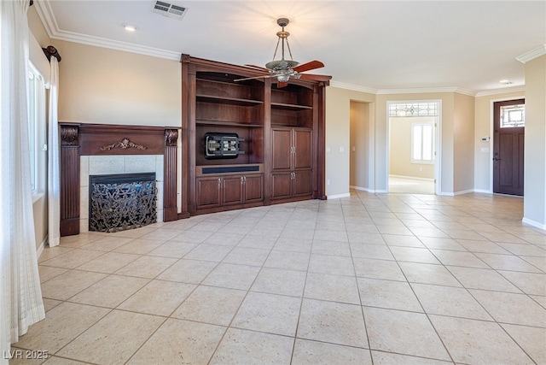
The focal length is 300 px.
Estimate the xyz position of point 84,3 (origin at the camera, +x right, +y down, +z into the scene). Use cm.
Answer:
(-206, -195, 329)

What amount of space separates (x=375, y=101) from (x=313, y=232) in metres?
5.05

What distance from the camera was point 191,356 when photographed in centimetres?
166

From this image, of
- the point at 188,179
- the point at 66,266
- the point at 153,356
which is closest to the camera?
the point at 153,356

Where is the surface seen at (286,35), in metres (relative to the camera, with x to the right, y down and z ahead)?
(0.18, -1.94, 3.98)

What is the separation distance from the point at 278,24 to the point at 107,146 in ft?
9.30

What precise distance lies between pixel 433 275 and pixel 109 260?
318 cm

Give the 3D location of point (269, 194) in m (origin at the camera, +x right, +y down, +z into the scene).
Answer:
(-0.08, 0.25, 6.19)

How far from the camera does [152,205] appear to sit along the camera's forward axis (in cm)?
461

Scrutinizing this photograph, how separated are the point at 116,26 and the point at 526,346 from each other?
5014 mm

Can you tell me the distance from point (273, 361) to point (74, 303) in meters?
1.58

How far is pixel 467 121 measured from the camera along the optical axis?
790 cm

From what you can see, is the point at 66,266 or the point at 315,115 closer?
the point at 66,266

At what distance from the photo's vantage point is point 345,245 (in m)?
3.60

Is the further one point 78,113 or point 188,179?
point 188,179

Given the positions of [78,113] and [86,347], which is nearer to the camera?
[86,347]

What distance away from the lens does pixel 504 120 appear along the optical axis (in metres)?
7.75

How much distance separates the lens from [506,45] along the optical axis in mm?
4484

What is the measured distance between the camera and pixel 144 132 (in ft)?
14.7

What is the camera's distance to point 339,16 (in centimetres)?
353

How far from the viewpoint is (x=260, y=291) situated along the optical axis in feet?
7.98

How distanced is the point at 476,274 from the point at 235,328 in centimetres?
225

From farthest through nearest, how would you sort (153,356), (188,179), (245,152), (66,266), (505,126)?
1. (505,126)
2. (245,152)
3. (188,179)
4. (66,266)
5. (153,356)
